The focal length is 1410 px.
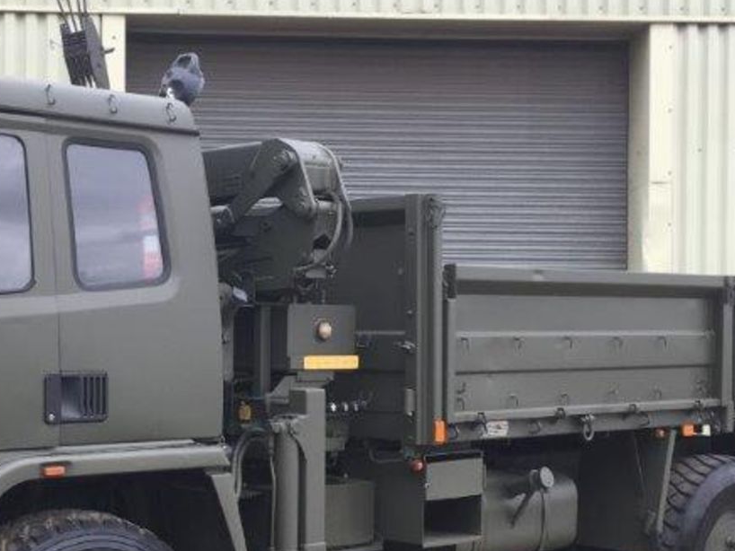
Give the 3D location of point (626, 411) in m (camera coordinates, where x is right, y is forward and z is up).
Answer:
(1.22, 6.82, -0.65)

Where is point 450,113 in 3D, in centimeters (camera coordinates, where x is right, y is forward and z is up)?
(66, 1171, 130)

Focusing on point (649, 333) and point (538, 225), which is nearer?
point (649, 333)

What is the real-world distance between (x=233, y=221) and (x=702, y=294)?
8.34 ft

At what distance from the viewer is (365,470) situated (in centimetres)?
633

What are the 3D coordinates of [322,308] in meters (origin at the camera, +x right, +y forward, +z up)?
(-0.19, 5.98, -0.14)

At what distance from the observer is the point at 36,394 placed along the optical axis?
471cm

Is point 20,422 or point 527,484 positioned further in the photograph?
point 527,484

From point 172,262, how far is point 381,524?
1.80 m

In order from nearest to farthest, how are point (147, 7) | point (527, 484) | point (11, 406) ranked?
point (11, 406) < point (527, 484) < point (147, 7)

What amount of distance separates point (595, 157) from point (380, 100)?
5.98 ft

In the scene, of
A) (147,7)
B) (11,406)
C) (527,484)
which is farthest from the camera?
(147,7)

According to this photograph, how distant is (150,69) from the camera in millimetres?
11325

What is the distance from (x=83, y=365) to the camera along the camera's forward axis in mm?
4846

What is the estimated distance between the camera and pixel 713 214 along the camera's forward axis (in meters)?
11.5

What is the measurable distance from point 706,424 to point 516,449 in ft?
3.39

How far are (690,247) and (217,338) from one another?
22.3 ft

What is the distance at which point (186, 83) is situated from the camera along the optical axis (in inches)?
234

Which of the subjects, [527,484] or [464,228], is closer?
[527,484]

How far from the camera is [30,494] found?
4834 millimetres

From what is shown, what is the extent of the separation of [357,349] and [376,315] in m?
0.18

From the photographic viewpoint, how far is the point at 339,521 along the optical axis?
20.0 feet

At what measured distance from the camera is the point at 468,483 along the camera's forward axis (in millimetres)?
6341
